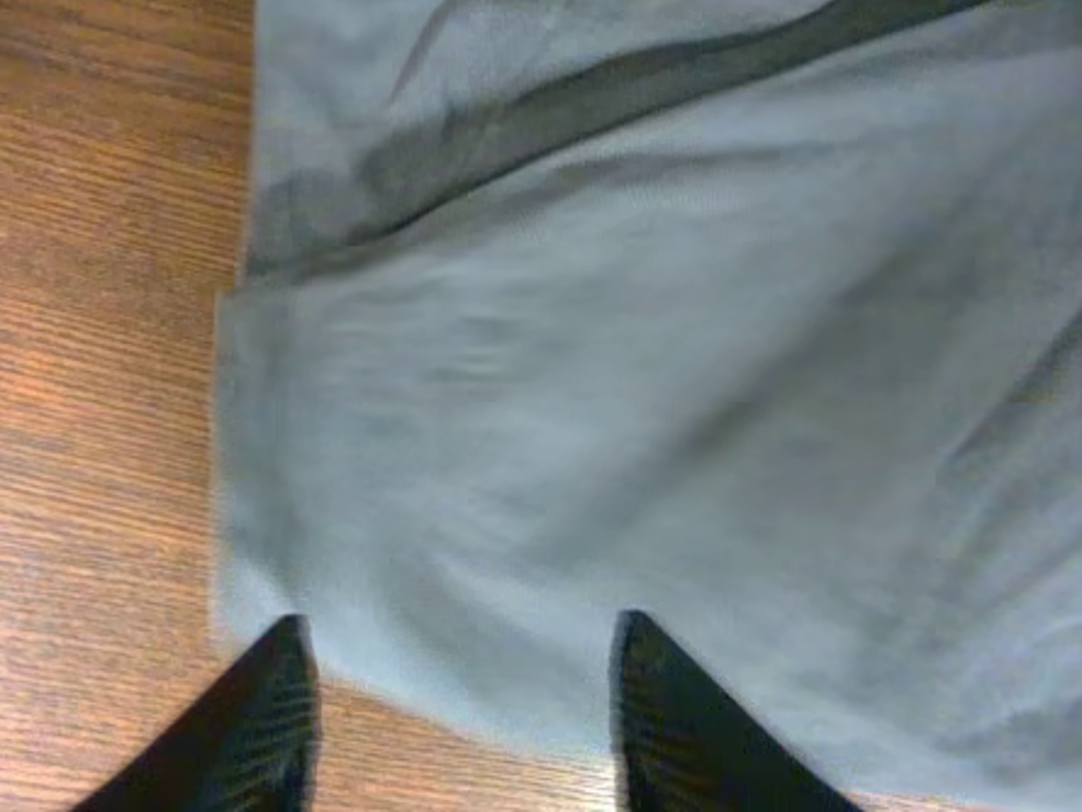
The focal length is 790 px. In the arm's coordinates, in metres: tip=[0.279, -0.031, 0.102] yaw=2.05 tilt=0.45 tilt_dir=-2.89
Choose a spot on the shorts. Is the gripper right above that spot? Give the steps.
Shorts: pixel (712, 352)
Where the gripper would land: (419, 495)
Offset right in the image ≈ 0.080 m
Offset up in the image ≈ 0.039 m
Image right, in the arm's axes = (cos(yaw), sin(yaw)) = (cos(2.05), sin(2.05)) = (-0.461, 0.887)
Image up, in the arm's axes = (-sin(yaw), cos(yaw)) = (-0.887, -0.461)
Move = offset right × image right + offset up × image up = 0.080 × (-0.461, 0.887) + 0.039 × (-0.887, -0.461) = (-0.071, 0.053) m
Goal = tip + move = (0.279, -0.031) + (-0.071, 0.053) = (0.208, 0.022) m
Length of the move = √((-0.071)² + 0.053²) = 0.089 m
Lined up (within 0.02 m)? 0.089 ≥ 0.02, so no
